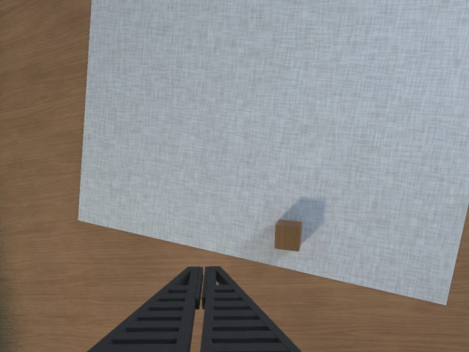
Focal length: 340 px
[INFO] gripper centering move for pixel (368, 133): 0.143 m right / 0.028 m up
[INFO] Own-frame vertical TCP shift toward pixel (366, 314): down
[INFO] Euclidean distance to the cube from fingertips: 0.202 m
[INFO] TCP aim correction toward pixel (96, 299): 0.157 m left / 0.194 m down
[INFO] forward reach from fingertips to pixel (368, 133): 0.197 m
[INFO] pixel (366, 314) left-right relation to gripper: right
